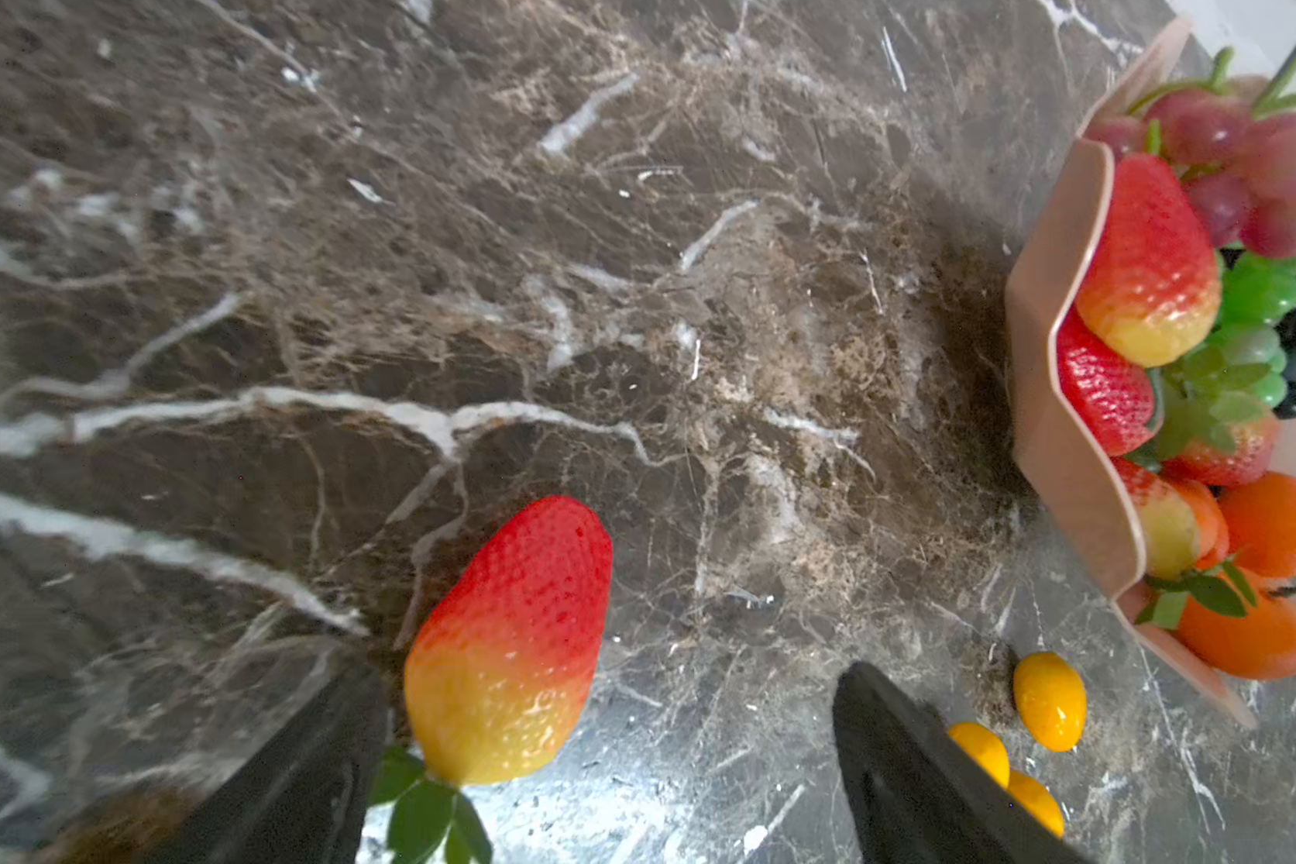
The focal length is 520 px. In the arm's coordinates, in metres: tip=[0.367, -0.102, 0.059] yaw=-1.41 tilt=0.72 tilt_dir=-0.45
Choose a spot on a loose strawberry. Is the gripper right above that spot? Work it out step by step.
Loose strawberry: pixel (514, 641)
Going straight down, the gripper lands at: (560, 660)
Offset right in the picture ≈ -0.010 m
Offset up in the picture ≈ 0.005 m
Picture right, in the arm's axes = (cos(yaw), sin(yaw)) = (cos(-1.41), sin(-1.41)) = (0.160, -0.987)
Picture up, in the arm's axes = (-sin(yaw), cos(yaw)) = (0.987, 0.160)
Move = offset right × picture right + offset up × picture up = -0.010 × (0.160, -0.987) + 0.005 × (0.987, 0.160) = (0.003, 0.011) m
Target = tip + move = (0.367, -0.102) + (0.003, 0.011) = (0.370, -0.091) m
Distance to move = √(0.003² + 0.011²) = 0.011 m
Lined up (within 0.02 m)? 0.011 < 0.02, so yes
